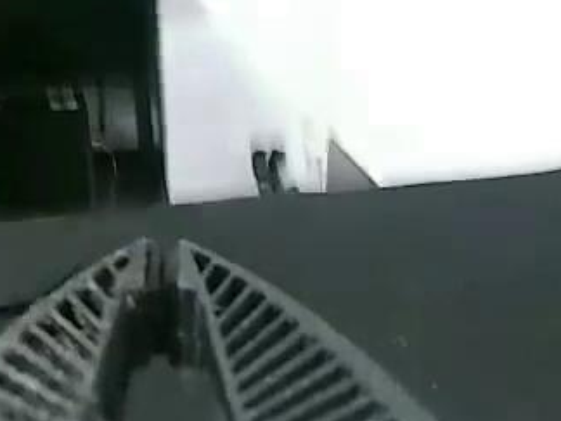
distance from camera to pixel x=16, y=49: 1411 millimeters.
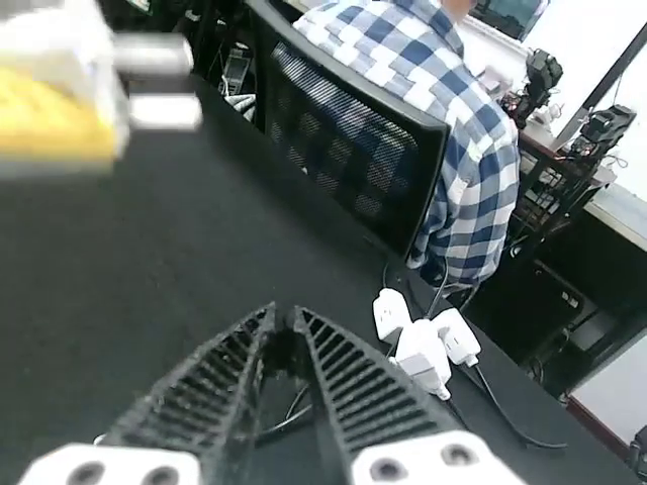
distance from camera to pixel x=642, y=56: 1333 millimeters.
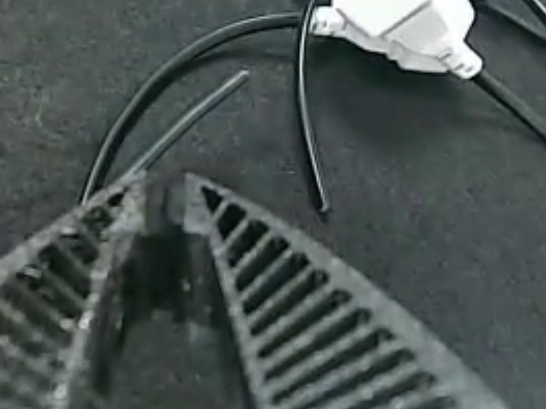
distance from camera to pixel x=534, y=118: 338 millimeters.
